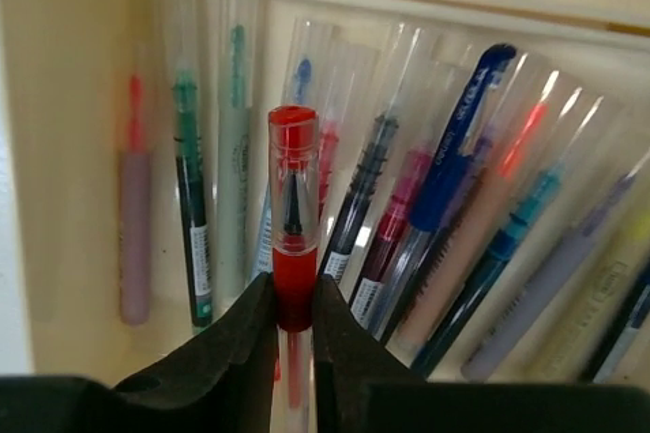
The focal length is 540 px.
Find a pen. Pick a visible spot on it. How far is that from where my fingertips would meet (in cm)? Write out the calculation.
Where the fingertips would meet: pixel (294, 285), depth ≈ 14.9 cm
Pen: pixel (293, 124), depth ≈ 10.8 cm
Forward = object depth − fingertip depth = 10.8 − 14.9 = -4.1 cm
Right of the fingertips ≈ 0.1 cm
Down from the fingertips ≈ -3.8 cm
Total distance = √(forward² + right² + down²) = √((-4.1)² + 0.1² + (-3.8)²) = 5.6 cm
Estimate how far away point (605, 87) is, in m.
0.176
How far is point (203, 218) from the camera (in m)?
0.200
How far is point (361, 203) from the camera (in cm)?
19.2
